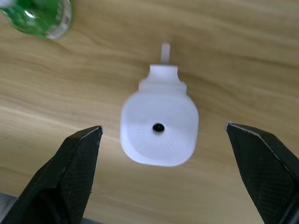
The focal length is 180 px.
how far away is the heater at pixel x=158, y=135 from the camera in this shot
Roughly 0.12 m.
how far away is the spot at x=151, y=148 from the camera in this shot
Roughly 0.12 m.
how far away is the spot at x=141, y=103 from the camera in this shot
Roughly 0.12 m.
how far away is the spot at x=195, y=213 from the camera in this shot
Roughly 0.19 m.
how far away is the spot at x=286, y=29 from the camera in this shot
Roughly 0.14 m.
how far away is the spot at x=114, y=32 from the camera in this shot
Roughly 0.15 m.
